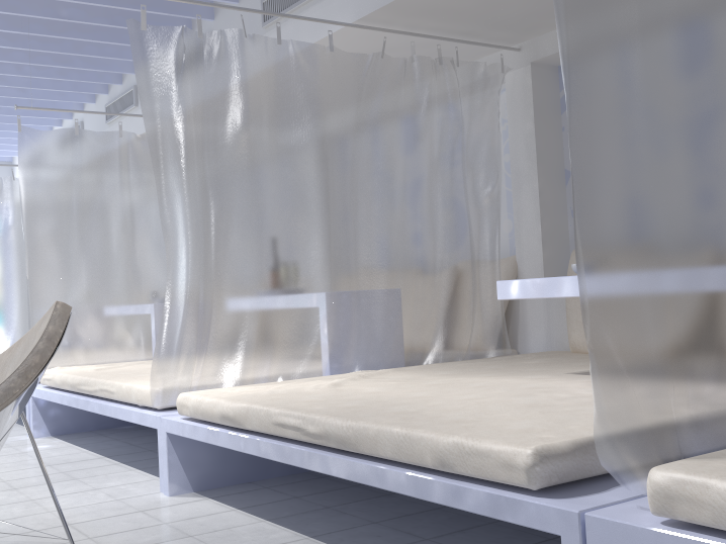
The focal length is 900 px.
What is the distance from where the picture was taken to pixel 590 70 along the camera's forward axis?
5.72ft

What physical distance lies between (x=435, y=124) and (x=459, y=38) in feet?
1.80

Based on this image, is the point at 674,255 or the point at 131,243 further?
the point at 131,243

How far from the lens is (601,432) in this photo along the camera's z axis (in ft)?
5.44

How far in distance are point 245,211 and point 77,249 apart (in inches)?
87.6

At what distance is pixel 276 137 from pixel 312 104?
8.6 inches

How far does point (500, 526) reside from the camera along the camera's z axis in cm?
274

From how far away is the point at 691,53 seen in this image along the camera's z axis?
6.35 feet

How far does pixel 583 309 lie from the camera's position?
1.67 metres

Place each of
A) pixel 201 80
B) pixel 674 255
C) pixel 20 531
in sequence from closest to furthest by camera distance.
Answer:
pixel 674 255
pixel 20 531
pixel 201 80

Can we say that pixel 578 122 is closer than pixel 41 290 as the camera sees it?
Yes

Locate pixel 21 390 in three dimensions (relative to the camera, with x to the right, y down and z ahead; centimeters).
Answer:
(-83, 29, 222)

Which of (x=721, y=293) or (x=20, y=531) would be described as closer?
(x=721, y=293)

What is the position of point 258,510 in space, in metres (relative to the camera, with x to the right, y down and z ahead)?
(-0.36, 0.83, 3.15)

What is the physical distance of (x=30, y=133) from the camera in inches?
215

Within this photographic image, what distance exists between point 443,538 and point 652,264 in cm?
120

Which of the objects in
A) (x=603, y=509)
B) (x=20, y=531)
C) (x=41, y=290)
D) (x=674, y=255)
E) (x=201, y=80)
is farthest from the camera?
(x=41, y=290)

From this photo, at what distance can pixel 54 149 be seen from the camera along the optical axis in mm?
5514

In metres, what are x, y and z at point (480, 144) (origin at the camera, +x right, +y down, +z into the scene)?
(0.60, -0.65, 4.52)

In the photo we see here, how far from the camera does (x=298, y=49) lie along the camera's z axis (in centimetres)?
395

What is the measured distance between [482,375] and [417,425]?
1.17 m

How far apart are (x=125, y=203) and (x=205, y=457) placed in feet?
8.64

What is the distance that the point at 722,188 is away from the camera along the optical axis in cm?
193
